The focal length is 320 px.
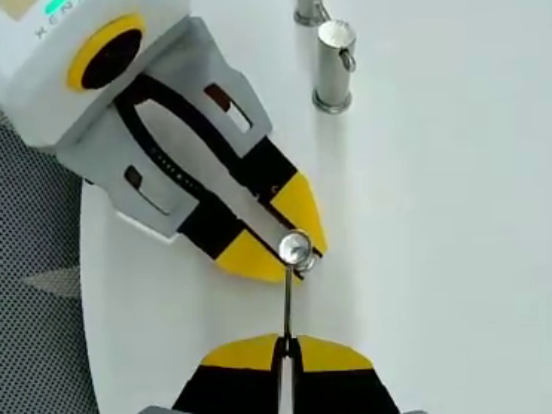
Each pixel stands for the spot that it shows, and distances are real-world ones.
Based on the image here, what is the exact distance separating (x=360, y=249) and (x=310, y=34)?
0.527ft

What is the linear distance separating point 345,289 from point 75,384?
21.5 cm

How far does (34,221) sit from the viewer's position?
0.642 ft

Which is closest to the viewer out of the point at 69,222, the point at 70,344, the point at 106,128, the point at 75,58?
the point at 75,58

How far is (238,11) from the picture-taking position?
0.744ft

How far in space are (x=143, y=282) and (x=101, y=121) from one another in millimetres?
113

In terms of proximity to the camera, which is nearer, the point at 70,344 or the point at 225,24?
the point at 70,344

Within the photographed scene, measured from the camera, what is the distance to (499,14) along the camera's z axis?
20.3cm

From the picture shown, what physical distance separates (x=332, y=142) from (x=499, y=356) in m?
0.181

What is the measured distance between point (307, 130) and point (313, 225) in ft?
0.242

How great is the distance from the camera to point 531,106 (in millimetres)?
181

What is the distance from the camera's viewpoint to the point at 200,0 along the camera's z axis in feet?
0.775

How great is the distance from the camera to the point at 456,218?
17.2 centimetres

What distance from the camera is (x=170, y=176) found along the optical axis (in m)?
0.126

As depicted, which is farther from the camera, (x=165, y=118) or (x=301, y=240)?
(x=165, y=118)

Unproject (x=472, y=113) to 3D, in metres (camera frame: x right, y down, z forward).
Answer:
(0.140, -0.065, 0.185)

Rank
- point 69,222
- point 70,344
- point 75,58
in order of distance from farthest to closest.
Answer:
point 69,222 > point 70,344 > point 75,58

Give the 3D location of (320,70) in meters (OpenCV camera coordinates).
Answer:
(0.025, -0.076, 0.164)

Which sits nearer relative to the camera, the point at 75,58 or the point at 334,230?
the point at 75,58

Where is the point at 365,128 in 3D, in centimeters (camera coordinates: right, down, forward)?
(5.7, -5.0, 19.1)

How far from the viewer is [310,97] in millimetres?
200

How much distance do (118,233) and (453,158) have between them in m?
0.228

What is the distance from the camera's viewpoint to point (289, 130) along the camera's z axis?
196 mm
